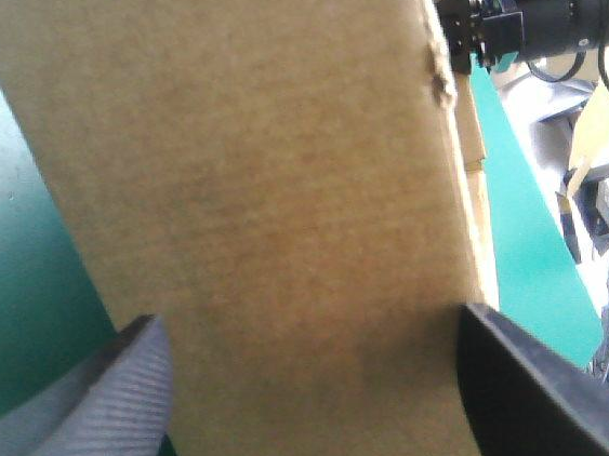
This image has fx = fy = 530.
- What distance separates point (378,111) from the camera in millimetres?
- approximately 106 millimeters
- Tell me the distance between the camera and point (270,263). Use millimetres.
- approximately 122 millimeters
- How far does point (318,65) lie from the point of view of this shot in millimetres?
- approximately 104 millimeters
- distance point (219,412) and point (318,65)
Use millimetres.
- approximately 91 millimeters
- So how far is point (353,44) from point (270,263) in millimetres?
- approximately 51 millimeters
- Going by depth from the camera, is point (260,380) the nearer one relative to point (353,44)?
- no
- What's the range from the camera to point (449,420) in millimetres?
- approximately 133 millimeters
